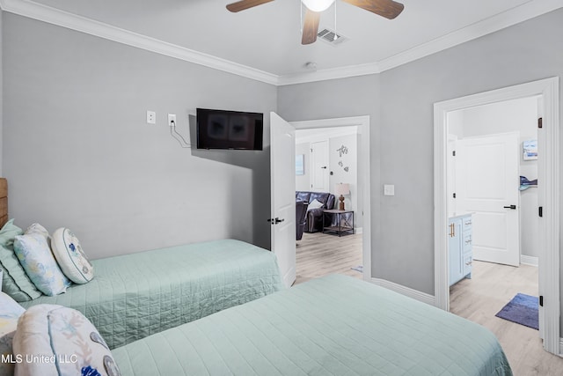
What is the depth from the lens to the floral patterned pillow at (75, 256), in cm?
174.2
